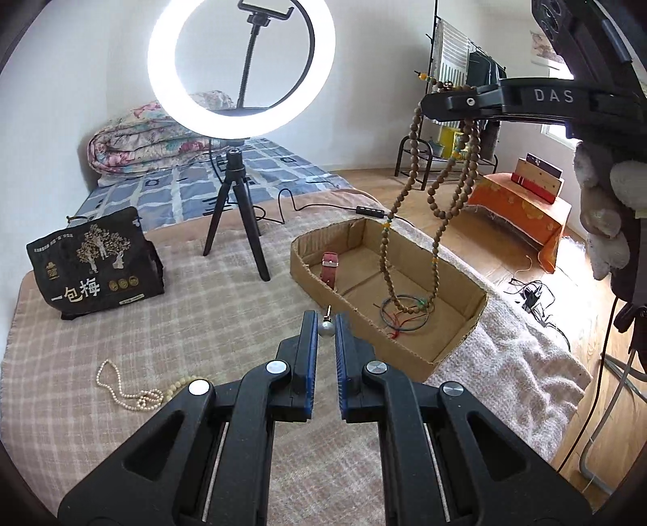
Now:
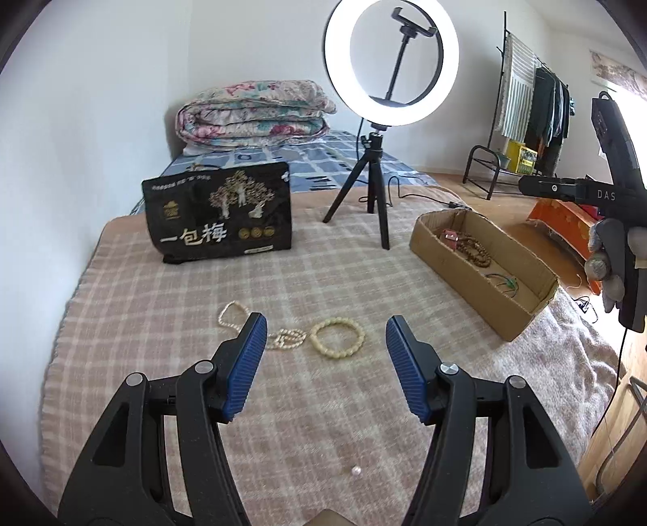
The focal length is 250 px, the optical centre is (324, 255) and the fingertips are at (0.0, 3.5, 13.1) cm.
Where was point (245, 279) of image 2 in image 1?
[118, 334]
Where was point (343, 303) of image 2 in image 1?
[202, 357]
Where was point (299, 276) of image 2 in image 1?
[164, 327]
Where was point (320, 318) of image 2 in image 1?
[177, 376]
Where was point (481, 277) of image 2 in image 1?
[360, 317]
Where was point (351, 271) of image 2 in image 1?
[216, 316]
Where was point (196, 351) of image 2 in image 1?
[83, 410]
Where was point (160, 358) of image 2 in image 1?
[61, 417]
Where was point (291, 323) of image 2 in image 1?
[153, 382]
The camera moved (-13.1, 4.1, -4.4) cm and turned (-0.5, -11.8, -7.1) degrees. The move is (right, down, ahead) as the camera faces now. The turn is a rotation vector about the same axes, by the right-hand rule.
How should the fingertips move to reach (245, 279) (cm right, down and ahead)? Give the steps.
Match in image 1: (118, 334)
Lens distortion: too large to triangulate
Depth: about 35.1 cm
Right of the camera: about -11.5 cm
Down from the camera: about 3.6 cm
From the fingertips = (right, down, depth) - fingertips = (-11.5, 3.6, 35.1) - (0.0, 3.5, 13.1) = (-11.5, 0.1, 22.0) cm
Between the fingers? no
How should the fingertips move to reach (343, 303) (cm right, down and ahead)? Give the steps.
Match in image 1: (202, 357)
Lens distortion: too large to triangulate
Depth: about 32.7 cm
Right of the camera = (x - centre x) * depth / focal length = (343 - 324) * 32.7 / 250 = 2.5 cm
Down from the camera = (y - centre y) * depth / focal length = (303 - 255) * 32.7 / 250 = 6.3 cm
From the fingertips = (right, down, depth) - fingertips = (2.5, 6.3, 32.7) - (0.0, 3.5, 13.1) = (2.5, 2.8, 19.6) cm
Between the fingers? no
